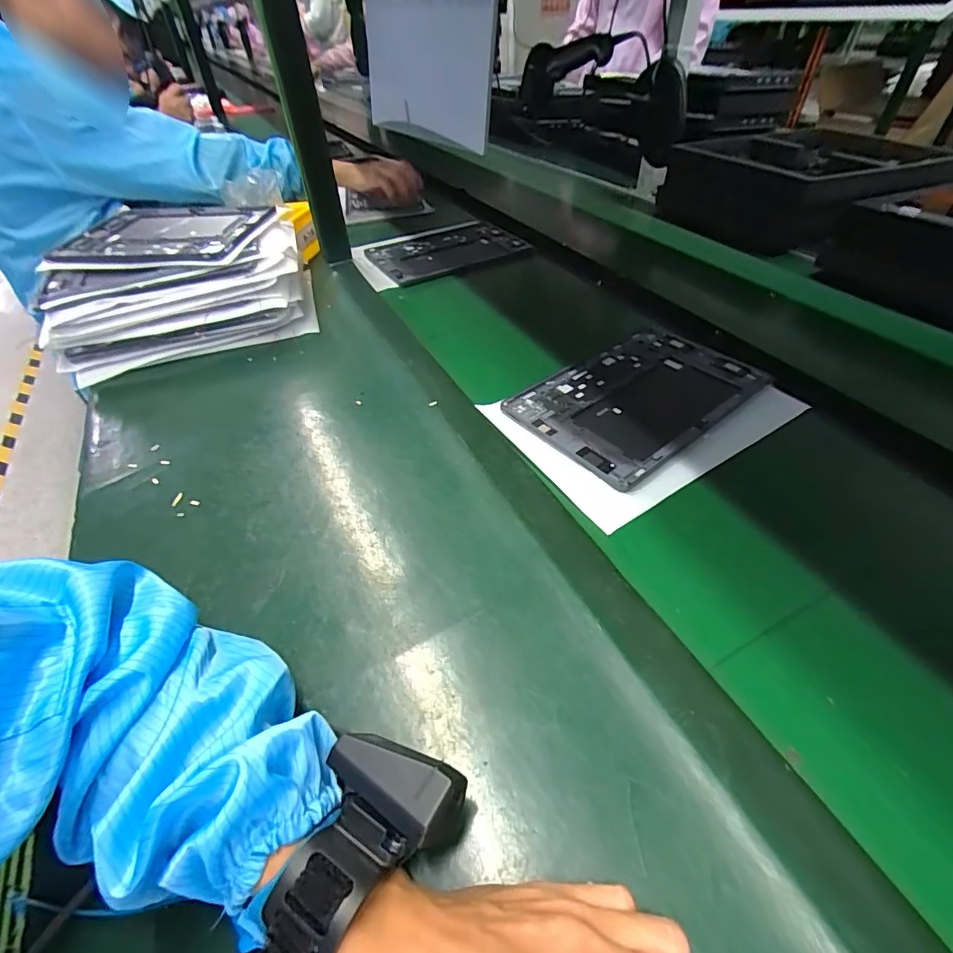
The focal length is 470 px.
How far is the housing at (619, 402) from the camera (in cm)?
50.6
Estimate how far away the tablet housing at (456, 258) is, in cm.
82.7
